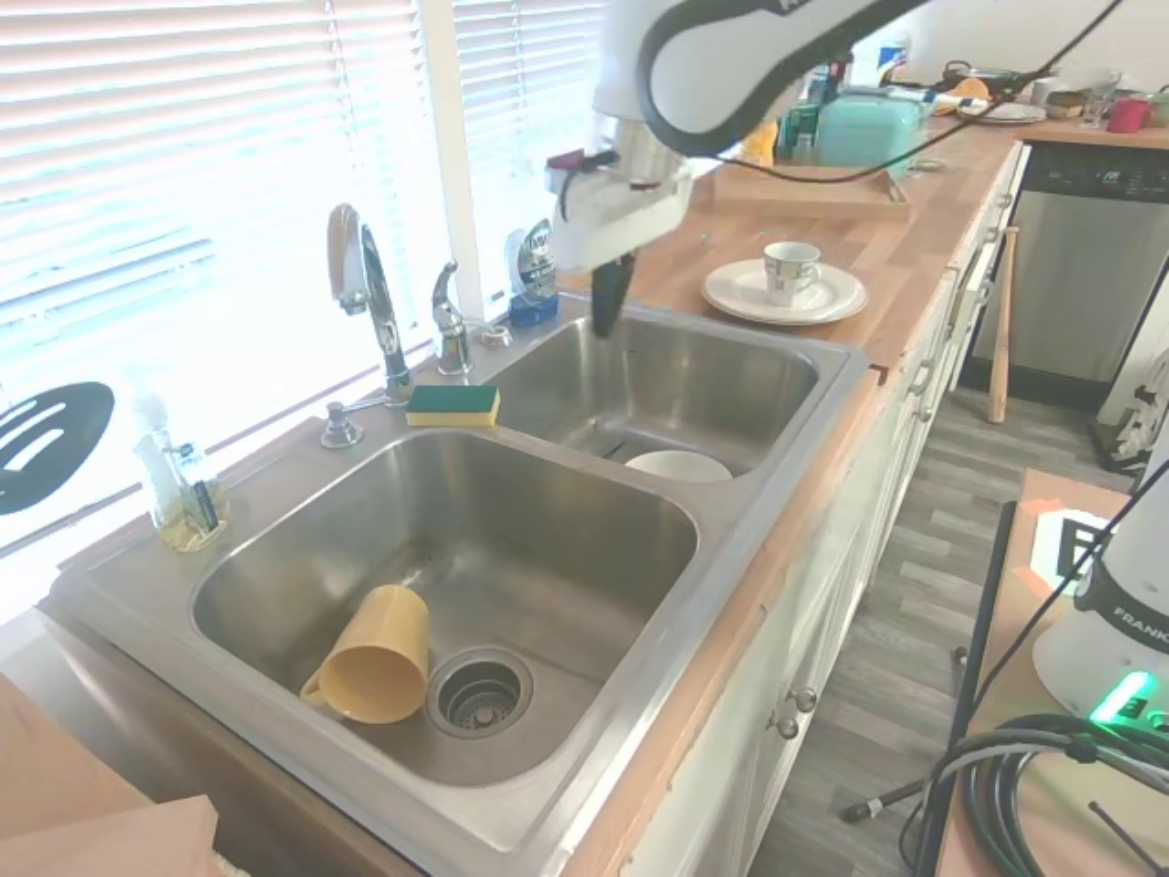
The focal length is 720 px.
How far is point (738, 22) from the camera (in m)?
0.464
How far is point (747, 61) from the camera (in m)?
0.469
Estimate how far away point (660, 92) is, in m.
0.499
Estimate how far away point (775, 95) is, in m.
0.480
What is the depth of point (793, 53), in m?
0.462
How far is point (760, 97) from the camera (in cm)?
48.0
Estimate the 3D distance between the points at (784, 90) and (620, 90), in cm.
16.8
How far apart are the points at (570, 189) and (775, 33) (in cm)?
19.6
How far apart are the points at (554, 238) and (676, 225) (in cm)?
18.3
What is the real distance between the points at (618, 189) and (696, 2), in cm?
17.0
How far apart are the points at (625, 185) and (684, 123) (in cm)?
13.7
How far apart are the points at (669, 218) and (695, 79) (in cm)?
25.2
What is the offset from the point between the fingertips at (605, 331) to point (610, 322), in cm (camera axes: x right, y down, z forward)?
0.5, -0.6, -2.3
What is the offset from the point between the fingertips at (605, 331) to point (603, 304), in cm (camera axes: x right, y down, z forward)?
-0.3, -2.3, -3.2
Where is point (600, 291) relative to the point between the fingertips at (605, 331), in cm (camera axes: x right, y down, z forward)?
-0.7, -3.5, -3.9
